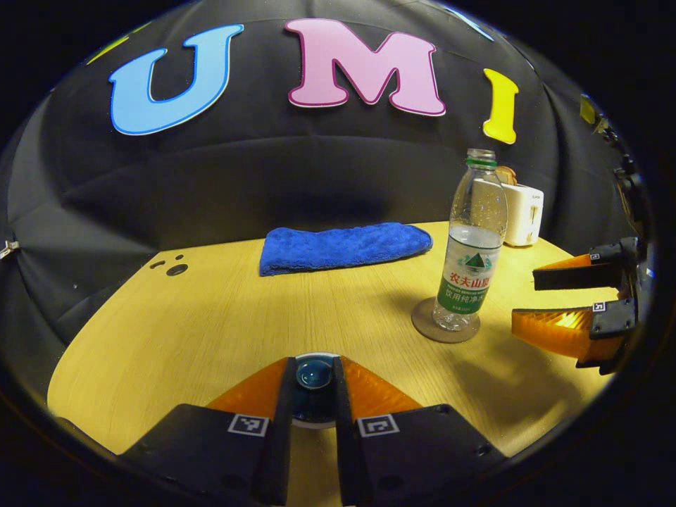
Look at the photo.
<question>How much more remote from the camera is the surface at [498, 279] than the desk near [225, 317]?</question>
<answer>52 mm.</answer>
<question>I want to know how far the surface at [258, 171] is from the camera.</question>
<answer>410 mm.</answer>
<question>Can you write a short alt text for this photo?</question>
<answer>Orange-fingered grippers reach over a wooden table with a bottle and a blue towel, in front of a black backdrop with colorful letters.</answer>
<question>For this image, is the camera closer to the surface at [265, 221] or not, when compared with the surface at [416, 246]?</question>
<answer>No.</answer>
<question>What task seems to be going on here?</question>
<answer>handling a bottle with grippers</answer>
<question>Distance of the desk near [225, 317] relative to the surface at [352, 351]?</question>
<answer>183 mm.</answer>
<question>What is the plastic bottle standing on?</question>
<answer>a round brown coaster</answer>
